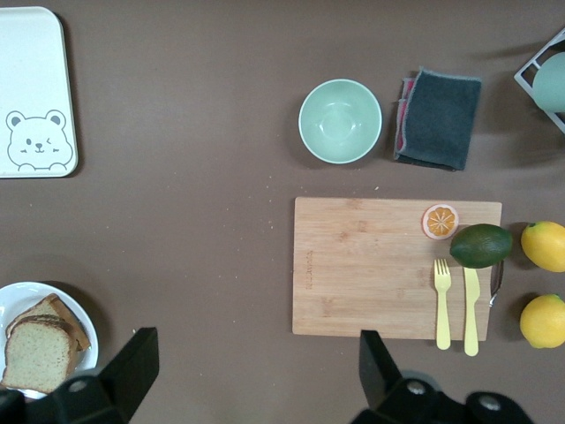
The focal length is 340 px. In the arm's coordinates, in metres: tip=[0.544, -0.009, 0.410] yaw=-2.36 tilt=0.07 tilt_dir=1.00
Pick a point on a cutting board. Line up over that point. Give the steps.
Cutting board: at (365, 255)
Where the gripper would land: (293, 216)
Offset right in the picture: about 0.119 m
Offset up in the picture: about -0.063 m
Picture right, in the arm's axes = (cos(yaw), sin(yaw)) = (cos(-2.36), sin(-2.36)) = (-0.710, -0.704)
Picture up, in the arm's axes = (-sin(yaw), cos(yaw)) = (0.704, -0.710)
Move = offset right * picture right + offset up * picture up = 0.119 * (-0.710, -0.704) + (-0.063) * (0.704, -0.710) = (-0.129, -0.039) m
New position = tip + move = (0.544, -0.009) + (-0.129, -0.039) = (0.415, -0.048) m
Distance to move = sqrt((-0.129)^2 + (-0.039)^2) = 0.135 m
Lined up to begin with (within 0.02 m)? 0.135 >= 0.02, so no
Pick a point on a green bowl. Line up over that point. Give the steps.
Green bowl: at (340, 118)
Where the gripper would land: (293, 216)
Offset right in the picture: about 0.074 m
Offset up in the picture: about 0.156 m
Picture right, in the arm's axes = (cos(yaw), sin(yaw)) = (cos(-2.36), sin(-2.36)) = (-0.710, -0.704)
Picture up, in the arm's axes = (-sin(yaw), cos(yaw)) = (0.704, -0.710)
Move = offset right * picture right + offset up * picture up = 0.074 * (-0.710, -0.704) + 0.156 * (0.704, -0.710) = (0.057, -0.163) m
New position = tip + move = (0.544, -0.009) + (0.057, -0.163) = (0.601, -0.172) m
Distance to move = sqrt(0.057^2 + (-0.163)^2) = 0.173 m
Lined up to begin with (within 0.02 m)? 0.173 >= 0.02, so no
